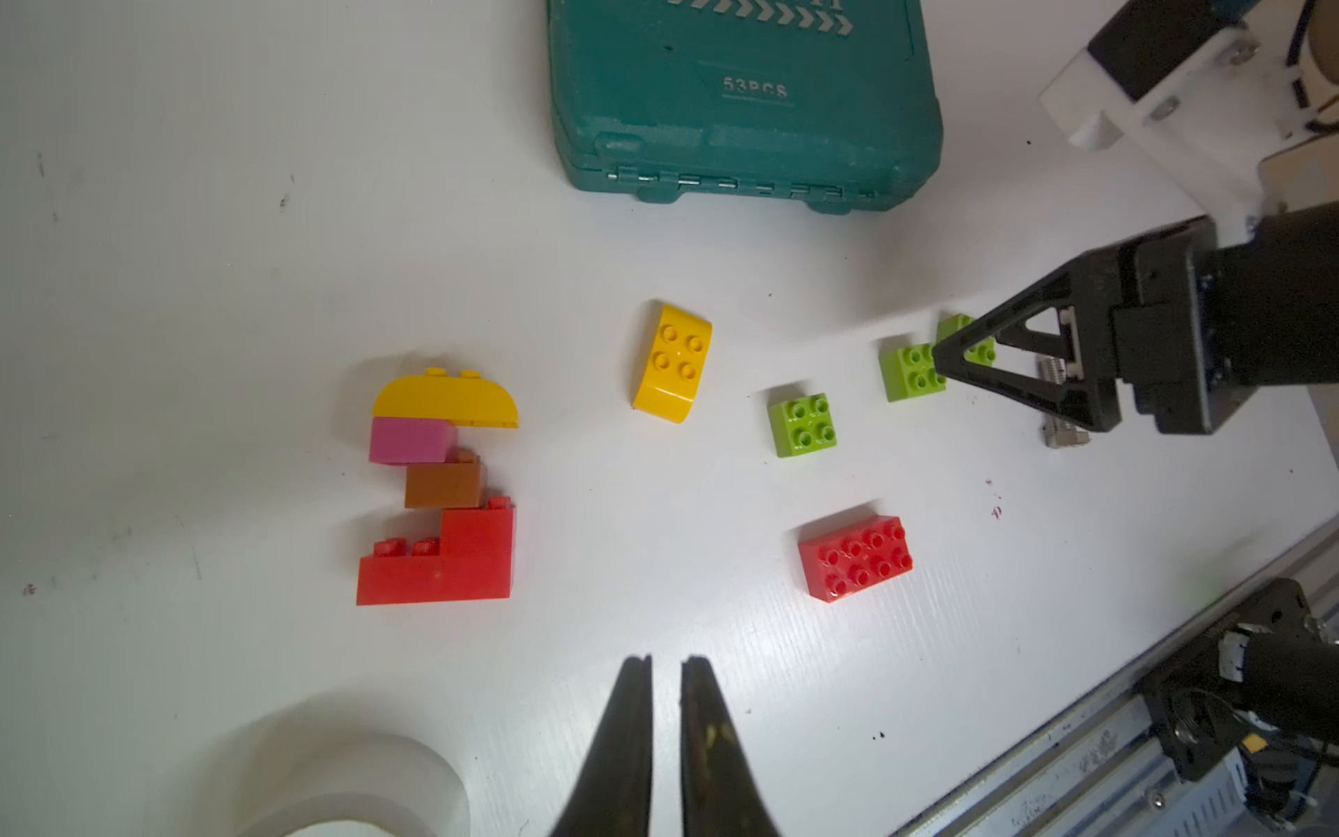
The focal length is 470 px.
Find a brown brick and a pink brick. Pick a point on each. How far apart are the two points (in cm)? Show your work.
Brown brick: pixel (439, 486), depth: about 21.5 cm
Pink brick: pixel (406, 440), depth: about 21.4 cm
Difference across the image: about 2.5 cm
Depth difference = 21.5 - 21.4 = 0.1 cm
Straight-line distance = sqrt(difference across the image^2 + depth difference^2) = sqrt(2.5^2 + 0.1^2) = 2.5 cm
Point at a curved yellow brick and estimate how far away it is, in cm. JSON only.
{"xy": [467, 399], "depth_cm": 22.4}
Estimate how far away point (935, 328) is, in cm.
33.8
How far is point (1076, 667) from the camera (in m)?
0.331
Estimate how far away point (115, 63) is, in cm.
23.0
